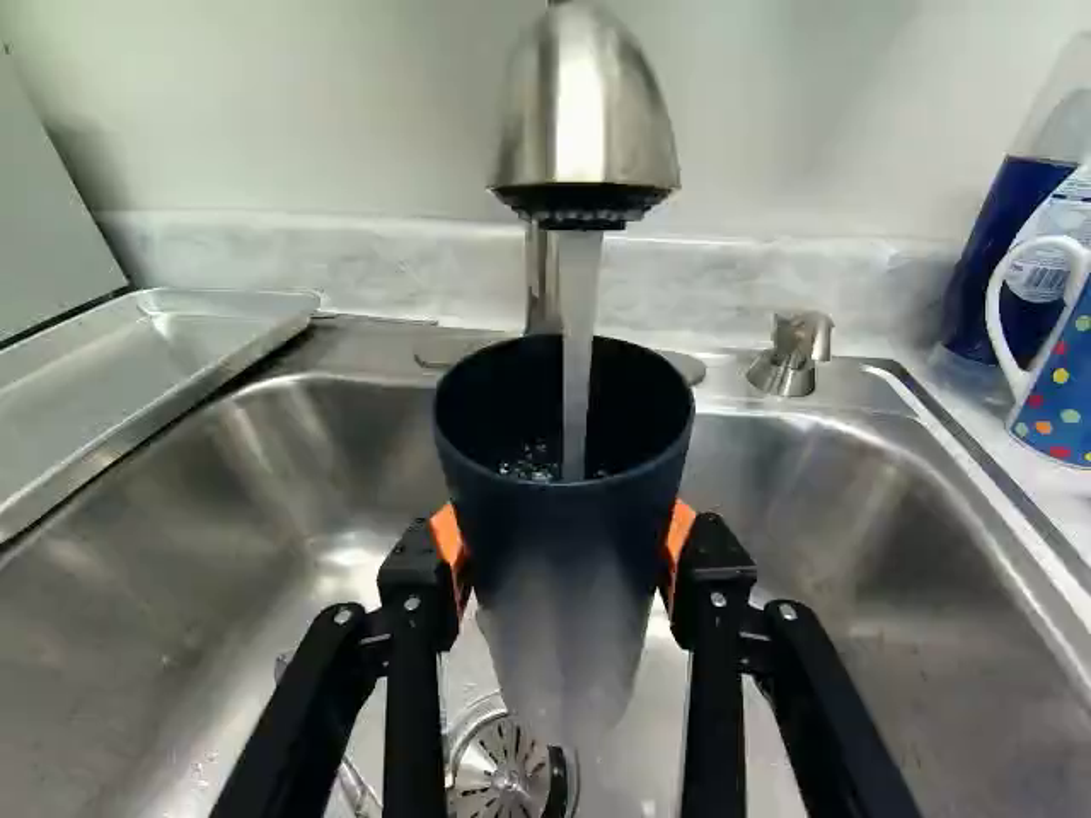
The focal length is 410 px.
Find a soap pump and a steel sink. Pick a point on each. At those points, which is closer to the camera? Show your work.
Soap pump: pixel (791, 353), depth ≈ 31.6 cm
Steel sink: pixel (305, 580), depth ≈ 39.7 cm
Compare the depths: 31.6 < 39.7
Closer to the camera: soap pump
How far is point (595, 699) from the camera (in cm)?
13.4
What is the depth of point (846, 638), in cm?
30.8
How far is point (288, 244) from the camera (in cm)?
42.4
